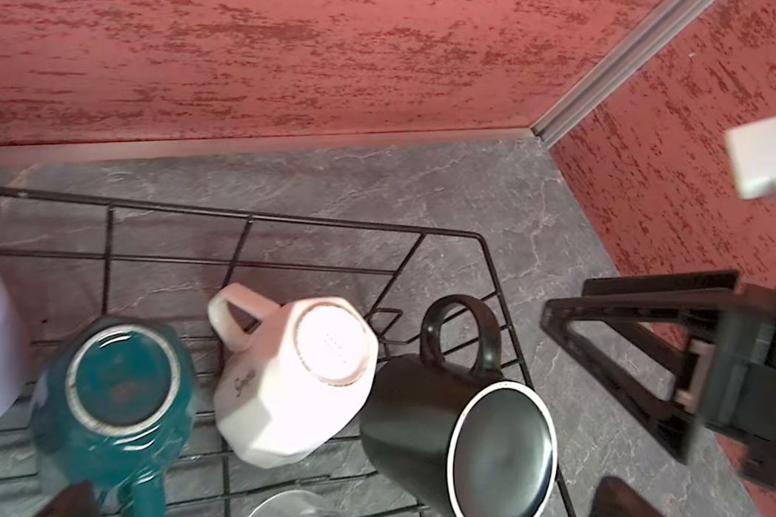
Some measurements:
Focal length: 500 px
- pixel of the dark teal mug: column 114, row 390
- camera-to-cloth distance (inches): Cloth not found.
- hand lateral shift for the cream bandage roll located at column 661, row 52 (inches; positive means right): No cream bandage roll visible.
